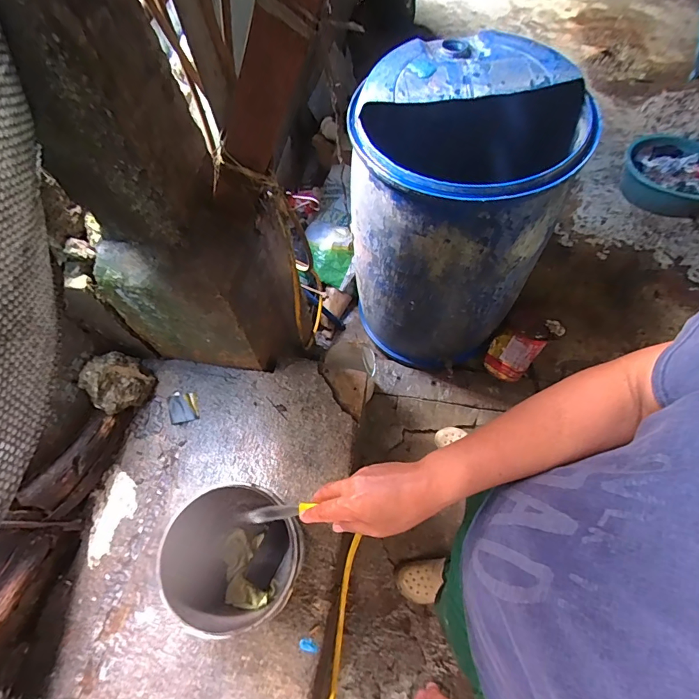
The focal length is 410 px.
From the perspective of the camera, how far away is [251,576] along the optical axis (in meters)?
0.807

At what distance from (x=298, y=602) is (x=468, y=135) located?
50.06 inches

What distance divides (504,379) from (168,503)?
1.160 m

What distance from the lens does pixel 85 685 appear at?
2.665 ft

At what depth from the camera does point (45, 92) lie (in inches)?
20.81

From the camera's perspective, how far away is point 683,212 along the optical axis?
6.295 ft

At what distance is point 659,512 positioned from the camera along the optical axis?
0.910ft

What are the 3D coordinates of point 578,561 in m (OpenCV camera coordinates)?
(0.174, 0.161, 0.310)

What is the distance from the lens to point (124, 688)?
2.645 feet

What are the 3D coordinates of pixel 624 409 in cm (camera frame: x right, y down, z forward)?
(26.9, 5.8, 39.9)

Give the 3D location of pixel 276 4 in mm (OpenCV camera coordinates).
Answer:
(-86, -410, 486)

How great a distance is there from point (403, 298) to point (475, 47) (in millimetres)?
631

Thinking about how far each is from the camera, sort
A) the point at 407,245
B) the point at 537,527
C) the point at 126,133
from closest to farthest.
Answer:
1. the point at 537,527
2. the point at 126,133
3. the point at 407,245

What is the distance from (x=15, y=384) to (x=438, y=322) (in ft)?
3.326

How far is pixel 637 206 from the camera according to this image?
1.914 m

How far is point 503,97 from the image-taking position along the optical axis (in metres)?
0.964

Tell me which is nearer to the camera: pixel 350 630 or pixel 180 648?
pixel 180 648

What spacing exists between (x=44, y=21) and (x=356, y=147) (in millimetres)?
604

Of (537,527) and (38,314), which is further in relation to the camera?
(38,314)

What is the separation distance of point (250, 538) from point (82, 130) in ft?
2.530

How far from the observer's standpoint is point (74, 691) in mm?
809

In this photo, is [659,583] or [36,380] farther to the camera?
[36,380]

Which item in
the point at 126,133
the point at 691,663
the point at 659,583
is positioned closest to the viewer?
the point at 691,663
